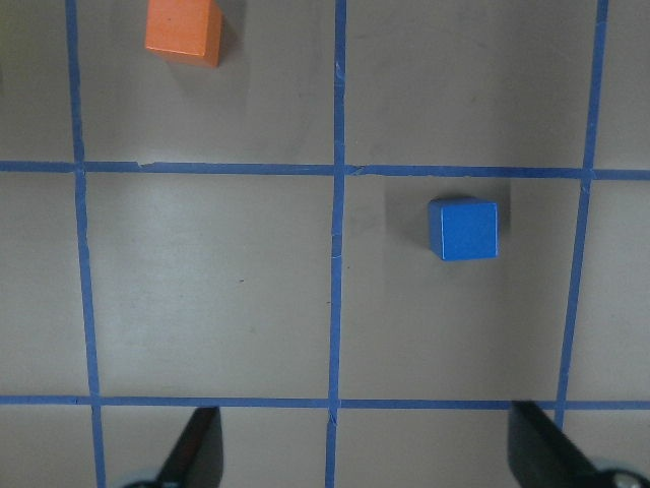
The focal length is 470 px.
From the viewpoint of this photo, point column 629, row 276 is 0.471 meters away.
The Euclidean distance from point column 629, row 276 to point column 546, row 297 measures 0.084 meters.
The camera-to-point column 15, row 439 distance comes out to 0.496 meters.
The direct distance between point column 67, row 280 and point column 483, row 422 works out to 0.449 meters.
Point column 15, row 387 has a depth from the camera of 0.486 meters.
